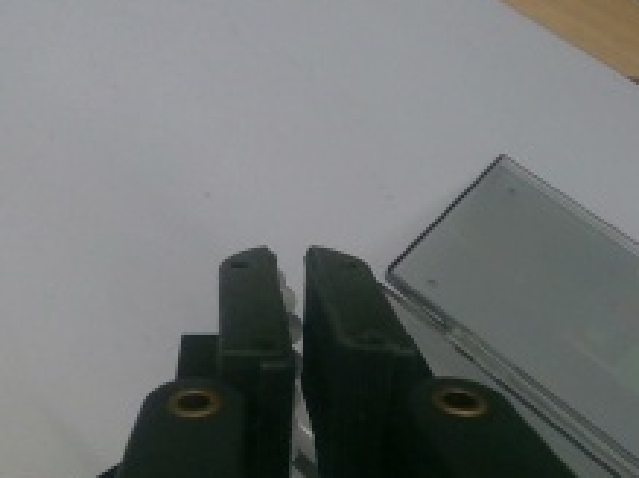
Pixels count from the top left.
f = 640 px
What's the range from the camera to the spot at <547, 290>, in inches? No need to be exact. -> 12 inches.
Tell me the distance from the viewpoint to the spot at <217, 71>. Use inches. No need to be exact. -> Close to 13 inches.
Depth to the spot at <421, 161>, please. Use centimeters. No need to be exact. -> The depth is 32 centimeters.
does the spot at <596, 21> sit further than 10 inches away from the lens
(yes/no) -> Yes
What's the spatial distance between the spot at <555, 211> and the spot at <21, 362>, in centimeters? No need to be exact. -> The distance is about 25 centimeters.
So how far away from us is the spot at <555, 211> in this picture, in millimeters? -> It's 321 millimeters away.
